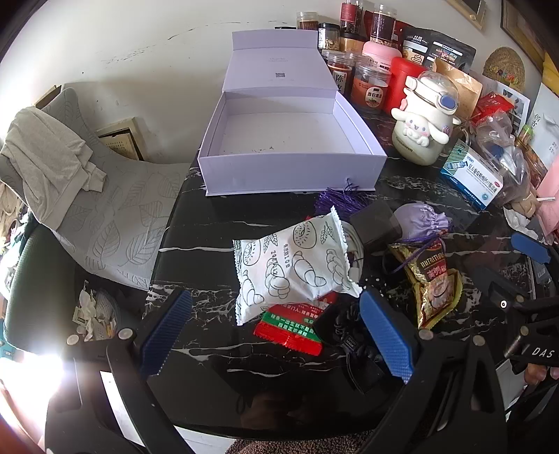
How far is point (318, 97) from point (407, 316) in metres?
0.40

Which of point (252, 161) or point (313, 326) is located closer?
point (313, 326)

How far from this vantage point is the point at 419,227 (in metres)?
0.19

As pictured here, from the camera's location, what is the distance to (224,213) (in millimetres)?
249

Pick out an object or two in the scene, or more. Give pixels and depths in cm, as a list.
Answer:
- red-and-green sachet (289, 328): 17.0 cm

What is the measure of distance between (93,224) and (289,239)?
717mm

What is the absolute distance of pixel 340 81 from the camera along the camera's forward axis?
1.316 ft

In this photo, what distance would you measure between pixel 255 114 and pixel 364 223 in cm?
31.2

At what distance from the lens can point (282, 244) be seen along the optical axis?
0.552 ft

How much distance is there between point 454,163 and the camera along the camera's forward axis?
0.899 ft

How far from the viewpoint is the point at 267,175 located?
244 mm

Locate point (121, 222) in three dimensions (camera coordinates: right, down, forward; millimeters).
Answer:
(-510, -7, 571)

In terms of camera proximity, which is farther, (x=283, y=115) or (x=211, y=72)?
(x=211, y=72)

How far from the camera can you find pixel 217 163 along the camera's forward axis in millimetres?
224

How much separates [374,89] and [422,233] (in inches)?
14.48

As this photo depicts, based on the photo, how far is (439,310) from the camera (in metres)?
0.15

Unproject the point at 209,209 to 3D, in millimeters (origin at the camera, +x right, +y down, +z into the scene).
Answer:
(-81, -19, 252)
